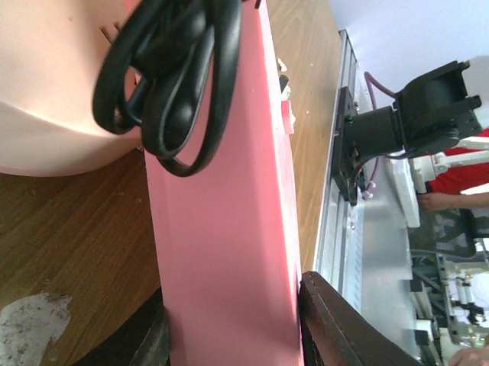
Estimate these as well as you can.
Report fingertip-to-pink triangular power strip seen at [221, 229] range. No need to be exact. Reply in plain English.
Straight-line range from the fingertips to the pink triangular power strip seen at [221, 229]: 39 mm.

